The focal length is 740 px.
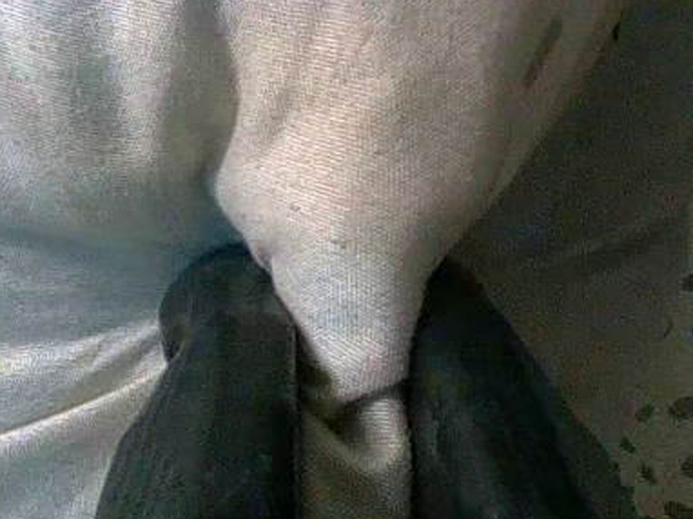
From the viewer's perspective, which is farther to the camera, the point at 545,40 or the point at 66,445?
the point at 66,445

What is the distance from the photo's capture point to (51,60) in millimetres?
71

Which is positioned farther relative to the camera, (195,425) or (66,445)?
(66,445)

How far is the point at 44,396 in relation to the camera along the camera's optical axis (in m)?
0.103

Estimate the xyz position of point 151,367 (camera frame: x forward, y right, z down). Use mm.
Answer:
(104, -28, 15)

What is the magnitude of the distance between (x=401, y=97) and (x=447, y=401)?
0.091 feet

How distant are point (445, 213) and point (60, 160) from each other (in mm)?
41

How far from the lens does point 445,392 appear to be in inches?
2.73

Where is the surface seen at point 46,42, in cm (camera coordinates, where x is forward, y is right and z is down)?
(7.0, -3.0, -2.1)

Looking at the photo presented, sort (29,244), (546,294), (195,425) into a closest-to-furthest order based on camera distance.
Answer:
(195,425) → (29,244) → (546,294)

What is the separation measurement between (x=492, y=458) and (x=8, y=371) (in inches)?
2.79

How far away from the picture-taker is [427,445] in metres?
0.070

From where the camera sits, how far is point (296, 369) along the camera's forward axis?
0.247 feet

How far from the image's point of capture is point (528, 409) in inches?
2.60

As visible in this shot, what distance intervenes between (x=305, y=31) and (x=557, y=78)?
28 millimetres

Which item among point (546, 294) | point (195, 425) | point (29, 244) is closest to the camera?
point (195, 425)

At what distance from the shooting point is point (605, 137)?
11.4cm

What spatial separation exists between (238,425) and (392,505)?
1.8 cm

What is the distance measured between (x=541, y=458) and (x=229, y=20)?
47 mm

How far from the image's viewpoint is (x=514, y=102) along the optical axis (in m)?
0.072

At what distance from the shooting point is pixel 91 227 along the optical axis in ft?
0.279

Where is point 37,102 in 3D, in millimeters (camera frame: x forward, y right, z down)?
(73, -32, -16)

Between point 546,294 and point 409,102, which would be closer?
point 409,102
